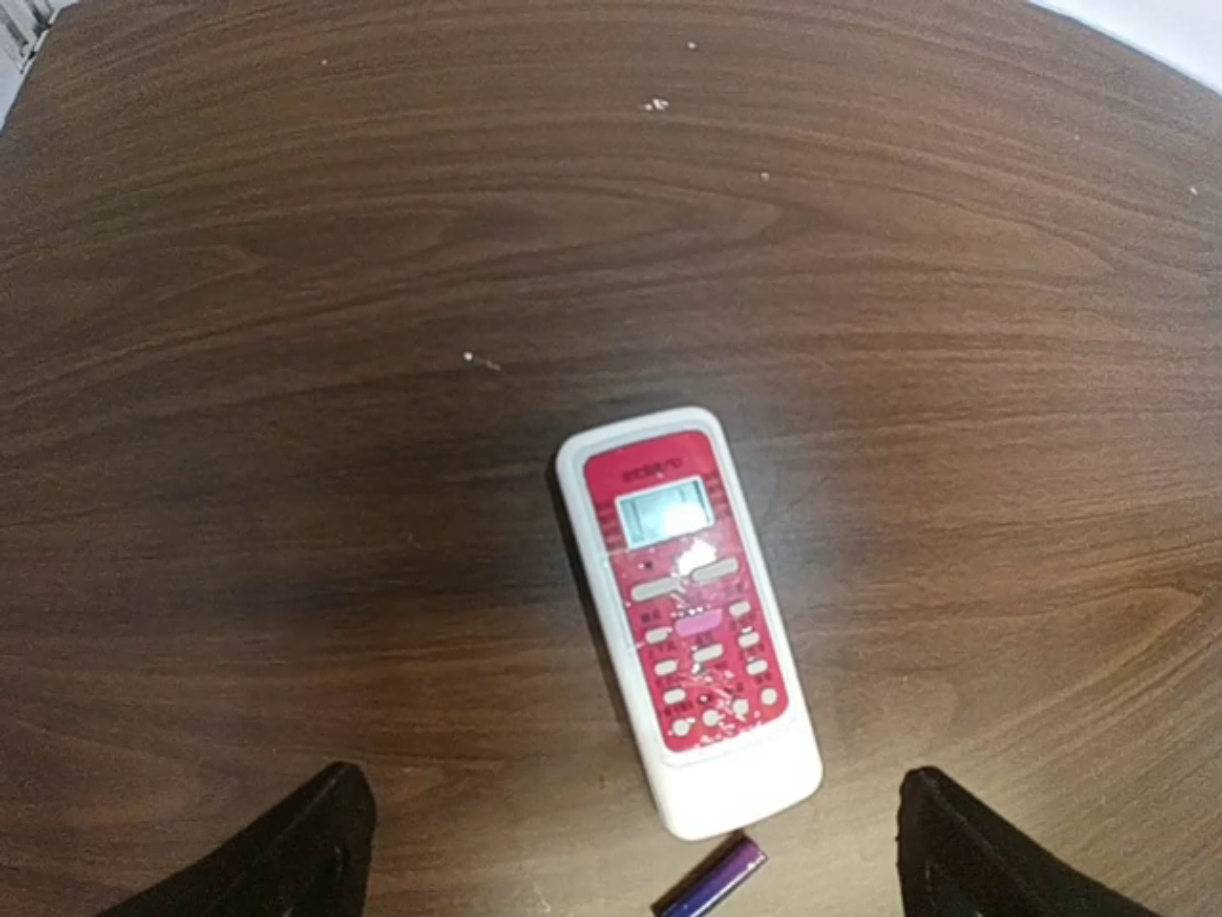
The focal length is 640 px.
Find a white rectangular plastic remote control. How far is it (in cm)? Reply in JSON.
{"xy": [673, 562], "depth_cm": 19.1}
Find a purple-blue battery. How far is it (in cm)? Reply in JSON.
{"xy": [745, 858], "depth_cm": 18.7}
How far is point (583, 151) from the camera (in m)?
0.236
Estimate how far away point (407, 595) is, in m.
0.195
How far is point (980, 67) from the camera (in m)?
0.291
